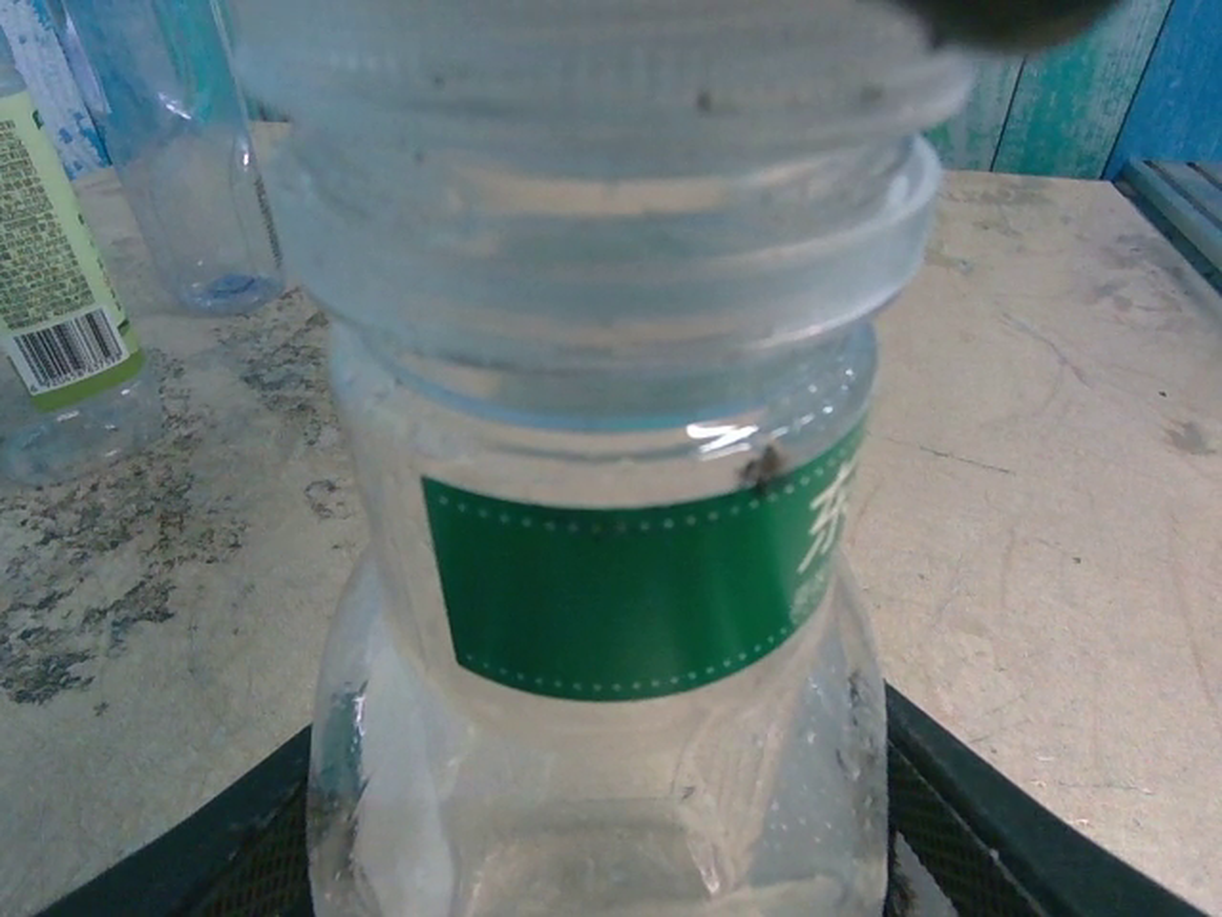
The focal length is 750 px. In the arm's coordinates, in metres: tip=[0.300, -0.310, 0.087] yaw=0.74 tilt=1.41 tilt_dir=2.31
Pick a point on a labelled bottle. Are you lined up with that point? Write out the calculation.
Labelled bottle: pixel (79, 405)
Going straight down, the gripper lands: below the picture
Error right in the picture ≈ -0.177 m
Error up in the picture ≈ 0.147 m
Picture right, in the arm's axes = (cos(yaw), sin(yaw)) = (cos(0.74), sin(0.74)) = (0.738, 0.674)
Picture up, in the arm's axes = (-sin(yaw), cos(yaw)) = (-0.674, 0.738)
Move = error right × picture right + error up × picture up = -0.177 × (0.738, 0.674) + 0.147 × (-0.674, 0.738) = (-0.230, -0.011) m
New position = tip + move = (0.300, -0.310) + (-0.230, -0.011) = (0.070, -0.321) m
Length of the move = √((-0.230)² + (-0.011)²) = 0.230 m
Lined up (within 0.02 m)? 0.230 ≥ 0.02, so no
